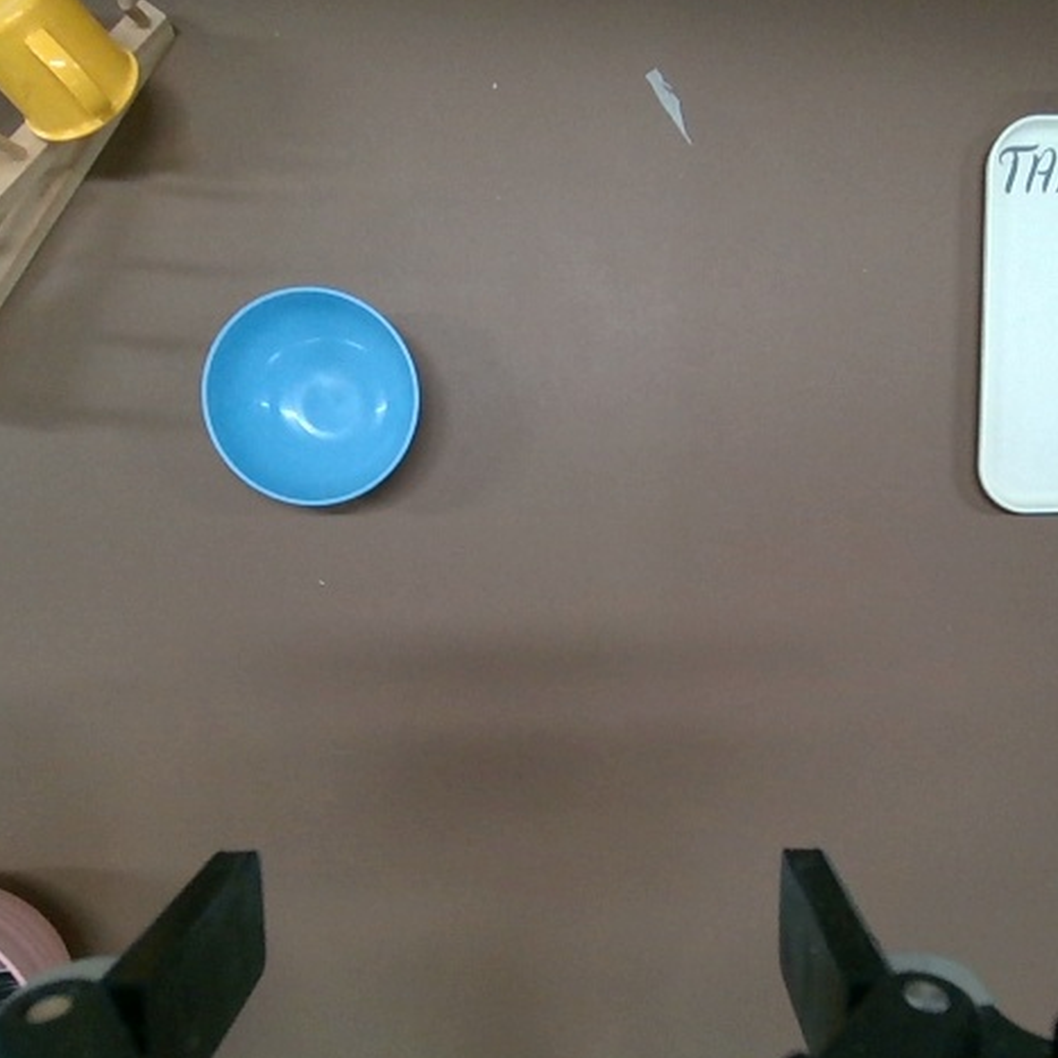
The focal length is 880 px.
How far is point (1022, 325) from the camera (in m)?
0.597
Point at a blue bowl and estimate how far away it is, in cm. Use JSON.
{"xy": [309, 388], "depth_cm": 57.6}
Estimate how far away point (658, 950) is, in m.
0.637
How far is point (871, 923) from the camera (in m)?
0.638
